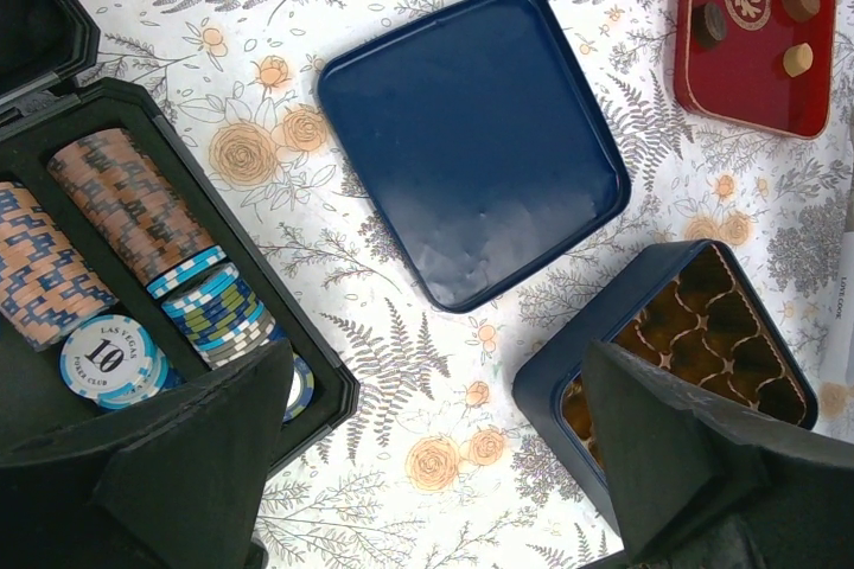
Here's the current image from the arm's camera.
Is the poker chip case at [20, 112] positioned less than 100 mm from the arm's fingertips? no
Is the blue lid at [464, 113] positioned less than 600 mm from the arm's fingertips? yes
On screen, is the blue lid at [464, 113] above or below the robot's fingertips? above
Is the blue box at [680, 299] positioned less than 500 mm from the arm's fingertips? yes
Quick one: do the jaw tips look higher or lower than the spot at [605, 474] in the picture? higher
